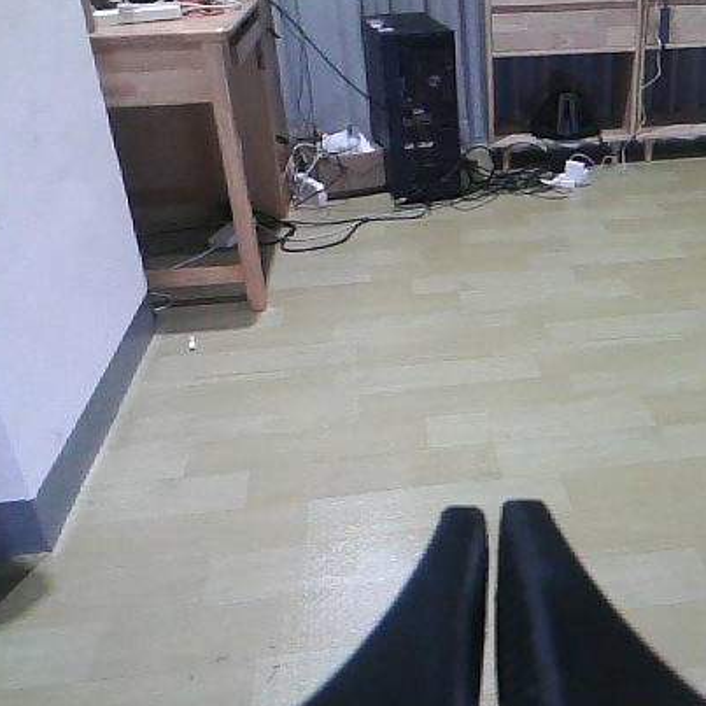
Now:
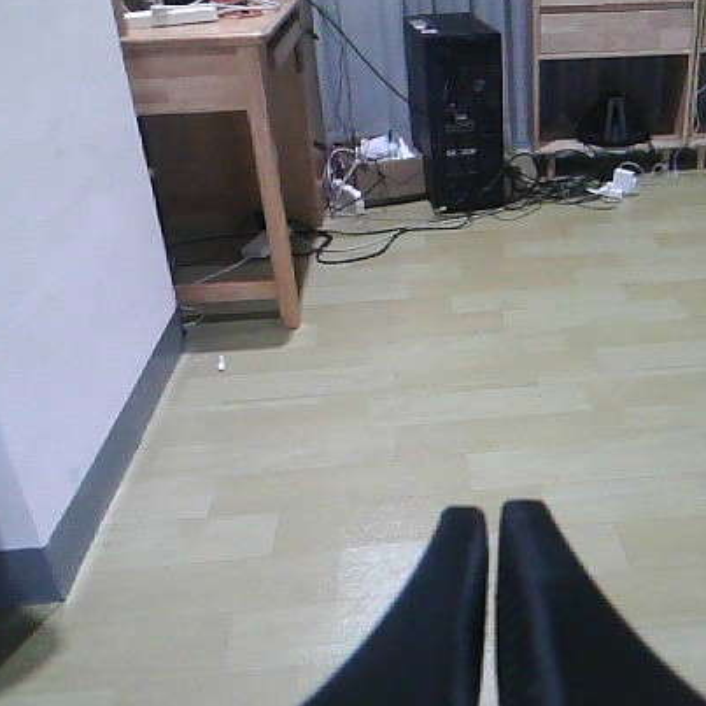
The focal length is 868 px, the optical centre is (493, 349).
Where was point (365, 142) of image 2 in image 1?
[326, 137]
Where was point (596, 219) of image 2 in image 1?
[549, 208]
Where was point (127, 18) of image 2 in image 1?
[95, 16]
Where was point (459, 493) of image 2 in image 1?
[419, 451]
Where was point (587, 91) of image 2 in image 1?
[539, 88]
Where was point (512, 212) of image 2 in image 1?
[469, 203]
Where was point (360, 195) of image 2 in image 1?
[322, 187]
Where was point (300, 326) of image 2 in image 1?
[267, 309]
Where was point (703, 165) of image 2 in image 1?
[650, 157]
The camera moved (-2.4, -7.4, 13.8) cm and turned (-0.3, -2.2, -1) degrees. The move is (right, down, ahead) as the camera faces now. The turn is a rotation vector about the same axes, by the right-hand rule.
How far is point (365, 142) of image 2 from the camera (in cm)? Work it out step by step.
In image 1: (326, 137)
Lens distortion: small
With the camera's turn undone = (326, 137) rotated by (0.3, 2.2, 1) degrees = (364, 131)
Parallax in y = 131 - 142 = -11 px
Pixels from centre = 131 - 349 = -218 px
Depth = (focal length * move down - pixels from centre * move ahead) / parallax = (868 * (-7.4) - (-218) * 13.8) / (-11) = (-6423.2 - (-3008.4)) / (-11) = -3414.8 / (-11) = 310.4 cm
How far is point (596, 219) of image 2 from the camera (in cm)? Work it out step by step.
In image 1: (549, 208)
Lens distortion: small
With the camera's turn undone = (549, 208) rotated by (0.3, 2.2, 1) degrees = (585, 204)
Parallax in y = 204 - 219 = -15 px
Pixels from centre = 204 - 349 = -145 px
Depth = (focal length * move down - pixels from centre * move ahead) / parallax = (868 * (-7.4) - (-145) * 13.8) / (-15) = (-6423.2 - (-2001)) / (-15) = -4422.2 / (-15) = 294.8 cm
